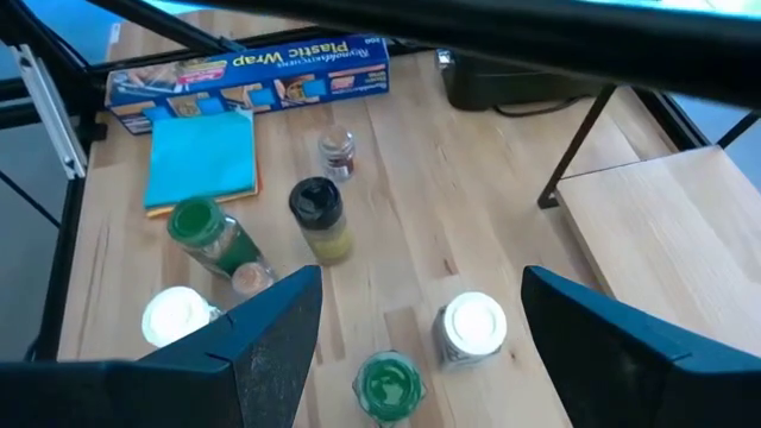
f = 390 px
What does the dark-lidded spice jar near (315, 202) measure across?
(A) 4.0cm
(B) 6.2cm
(A)
